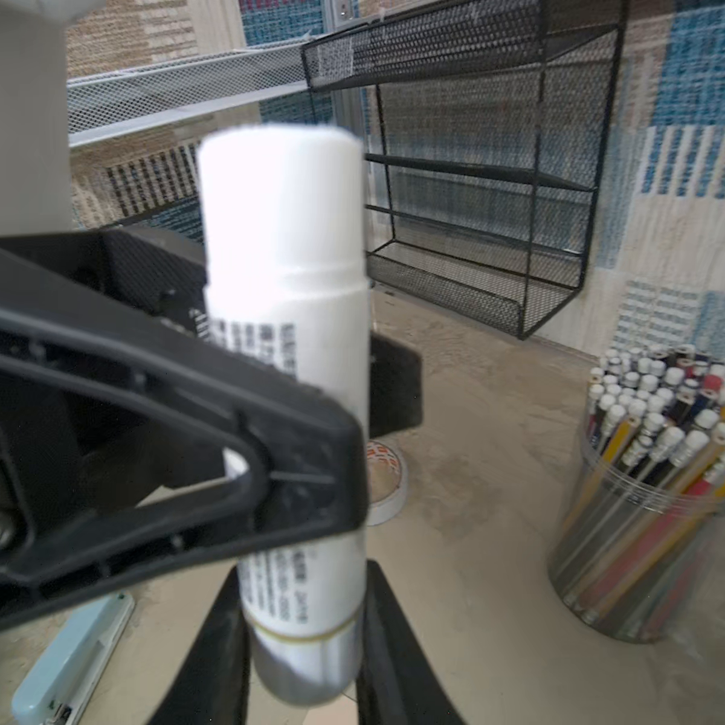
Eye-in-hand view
Euclidean distance, fingertips → the white glue stick near <289, 315>? Tell me briefly.
Around 2.7 inches, I'd say.
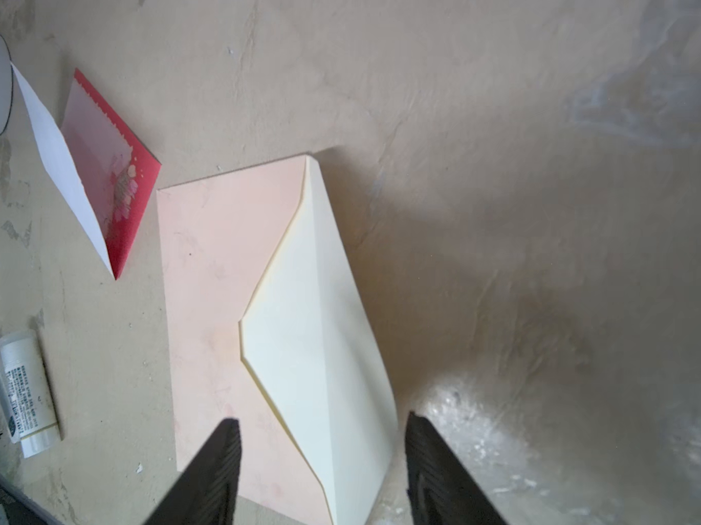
Euclidean distance, fingertips → the peach envelope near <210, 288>? Tell me briefly.
Around 4.5 inches, I'd say.
